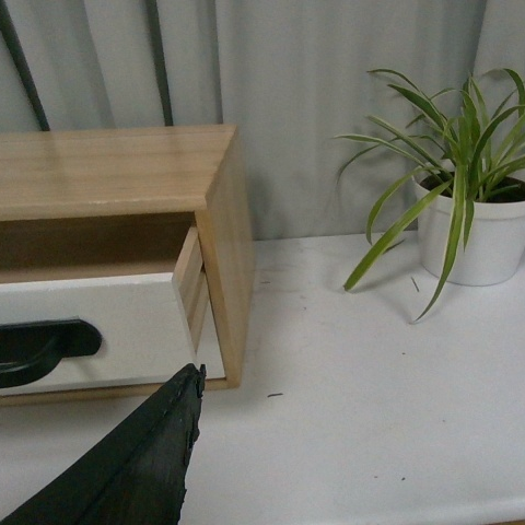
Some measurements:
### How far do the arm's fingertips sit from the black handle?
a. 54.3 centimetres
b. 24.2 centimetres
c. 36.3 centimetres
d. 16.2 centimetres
b

